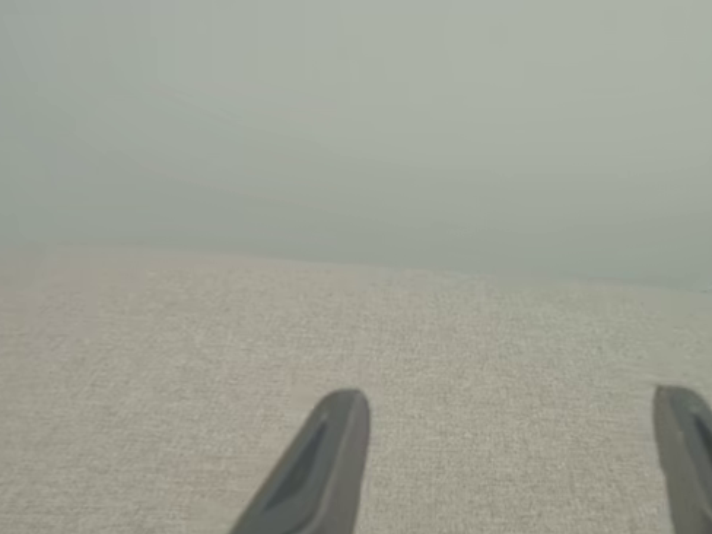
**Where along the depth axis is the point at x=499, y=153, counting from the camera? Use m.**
0.699 m.

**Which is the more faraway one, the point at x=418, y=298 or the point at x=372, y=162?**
The point at x=372, y=162.

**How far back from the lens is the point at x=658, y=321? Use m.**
0.386 m.

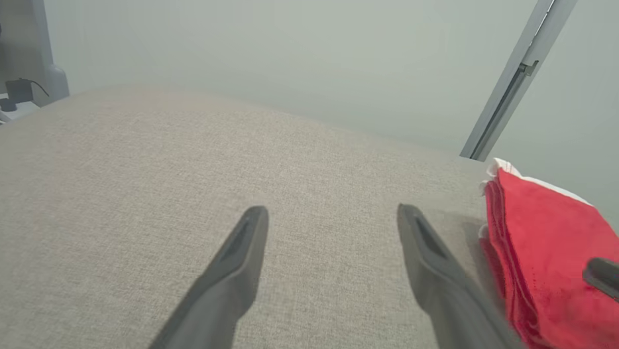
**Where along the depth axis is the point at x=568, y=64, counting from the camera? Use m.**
0.653 m.

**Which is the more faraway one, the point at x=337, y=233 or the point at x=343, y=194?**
The point at x=343, y=194.

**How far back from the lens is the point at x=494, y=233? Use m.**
0.235 m.

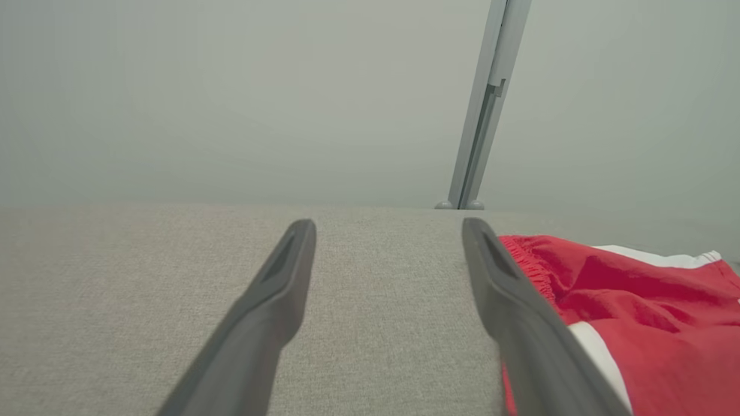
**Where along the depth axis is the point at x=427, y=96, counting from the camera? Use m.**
0.679 m.

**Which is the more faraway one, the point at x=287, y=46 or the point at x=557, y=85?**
The point at x=557, y=85.

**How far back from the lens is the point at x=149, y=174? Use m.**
0.668 m.

